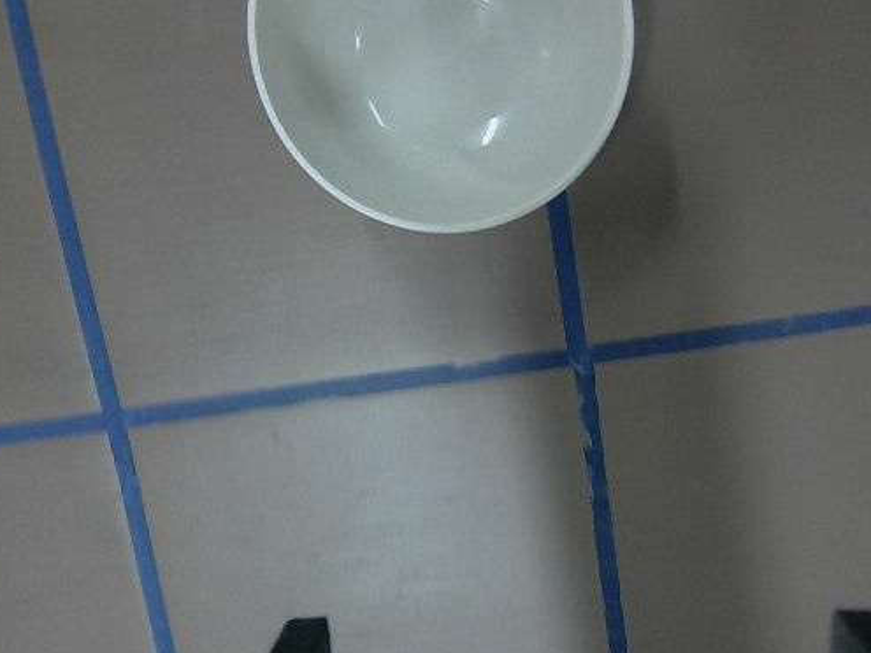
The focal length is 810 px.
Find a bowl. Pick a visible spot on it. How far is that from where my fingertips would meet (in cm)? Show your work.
Where the fingertips would meet: pixel (575, 630), depth ≈ 16.0 cm
Bowl: pixel (443, 55), depth ≈ 38.5 cm
Ahead = object depth - fingertip depth = 38.5 - 16.0 = 22.5 cm
Right of the fingertips ≈ -4.5 cm
Down from the fingertips ≈ -19.2 cm
Distance = sqrt(ahead^2 + right^2 + down^2) = sqrt(22.5^2 + (-4.5)^2 + (-19.2)^2) = 29.9 cm
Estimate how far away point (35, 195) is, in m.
0.395
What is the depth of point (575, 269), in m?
0.404
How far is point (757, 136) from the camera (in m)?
0.392
